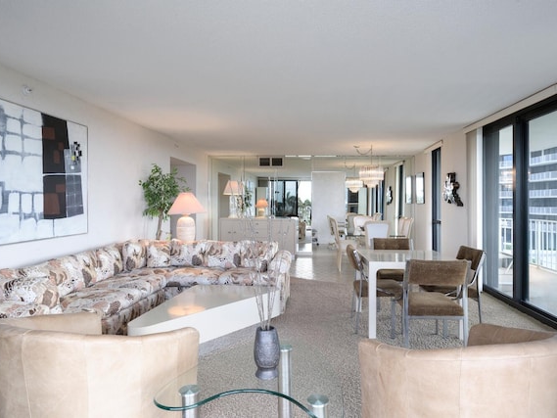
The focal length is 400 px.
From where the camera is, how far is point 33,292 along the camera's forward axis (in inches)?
110

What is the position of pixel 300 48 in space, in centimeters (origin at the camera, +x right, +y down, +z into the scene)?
(16, -118, 295)

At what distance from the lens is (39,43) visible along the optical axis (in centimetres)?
292

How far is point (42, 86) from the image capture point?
3.92 metres

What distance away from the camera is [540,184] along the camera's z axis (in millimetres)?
4370

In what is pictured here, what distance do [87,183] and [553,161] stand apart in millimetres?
5077

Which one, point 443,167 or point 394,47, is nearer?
point 394,47

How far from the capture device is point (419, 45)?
2.89m

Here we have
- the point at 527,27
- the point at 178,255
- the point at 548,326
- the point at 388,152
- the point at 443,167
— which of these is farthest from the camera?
the point at 388,152

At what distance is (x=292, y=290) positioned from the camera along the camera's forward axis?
570cm

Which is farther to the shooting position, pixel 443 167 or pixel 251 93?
pixel 443 167

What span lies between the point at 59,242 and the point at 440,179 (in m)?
6.35

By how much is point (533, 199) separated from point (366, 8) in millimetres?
3409

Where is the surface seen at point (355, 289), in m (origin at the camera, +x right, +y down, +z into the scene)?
(0.79, 0.82, 4.08)

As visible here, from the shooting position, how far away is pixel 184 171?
8.77m

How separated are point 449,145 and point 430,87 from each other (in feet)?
10.3

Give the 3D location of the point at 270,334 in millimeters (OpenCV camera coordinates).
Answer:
(-37, 593, 1896)

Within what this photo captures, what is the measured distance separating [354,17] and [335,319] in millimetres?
2947

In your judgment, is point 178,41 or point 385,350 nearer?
point 385,350

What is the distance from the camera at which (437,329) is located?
3.76m

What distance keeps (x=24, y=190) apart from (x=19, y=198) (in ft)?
0.33

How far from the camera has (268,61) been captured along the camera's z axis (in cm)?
324

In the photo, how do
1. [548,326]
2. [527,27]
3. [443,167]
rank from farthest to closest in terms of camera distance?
[443,167]
[548,326]
[527,27]
